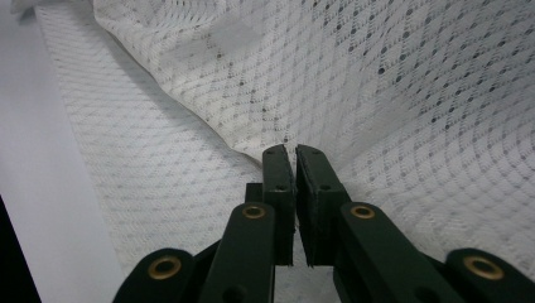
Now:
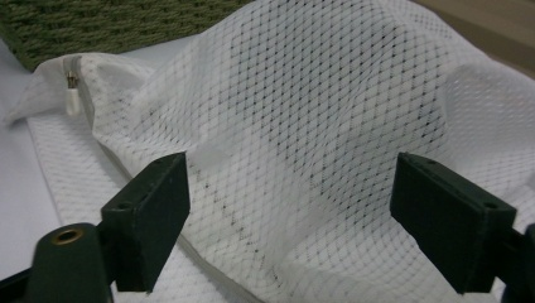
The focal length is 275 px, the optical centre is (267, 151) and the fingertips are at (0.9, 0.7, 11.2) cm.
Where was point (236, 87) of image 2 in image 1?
out of view
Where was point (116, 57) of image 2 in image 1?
out of view
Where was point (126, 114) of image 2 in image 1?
out of view
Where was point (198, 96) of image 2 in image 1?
out of view
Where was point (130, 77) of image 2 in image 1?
out of view
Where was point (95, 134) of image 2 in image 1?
[98, 19]
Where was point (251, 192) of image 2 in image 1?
[288, 85]
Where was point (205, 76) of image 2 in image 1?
out of view
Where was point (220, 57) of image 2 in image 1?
out of view
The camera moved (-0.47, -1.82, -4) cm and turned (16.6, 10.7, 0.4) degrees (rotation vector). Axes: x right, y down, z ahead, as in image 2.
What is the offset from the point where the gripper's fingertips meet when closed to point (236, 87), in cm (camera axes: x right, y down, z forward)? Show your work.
Same point in image 1: out of view, so can't triangulate
Depth by eye ≈ 18.0 cm
Right of the camera = (x − centre x) × depth ÷ focal length = (236 − 267) × 18.0 ÷ 275 = -2.0 cm
Down from the camera = (y − centre y) × depth ÷ focal length = (87 − 151) × 18.0 ÷ 275 = -4.2 cm
From the fingertips = (right, down, depth) − fingertips = (-2.0, -4.2, 18.0) − (0.9, 0.7, 11.2) = (-2.9, -4.9, 6.8) cm
Between the fingers? no
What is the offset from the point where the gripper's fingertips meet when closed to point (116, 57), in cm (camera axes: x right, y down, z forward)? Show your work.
Same point in image 1: out of view, so can't triangulate
Depth by eye ≈ 19.7 cm
Right of the camera = (x − centre x) × depth ÷ focal length = (116 − 267) × 19.7 ÷ 275 = -10.8 cm
Down from the camera = (y − centre y) × depth ÷ focal length = (57 − 151) × 19.7 ÷ 275 = -6.7 cm
From the fingertips = (right, down, depth) − fingertips = (-10.8, -6.7, 19.7) − (0.9, 0.7, 11.2) = (-11.7, -7.4, 8.5) cm
Between the fingers? no
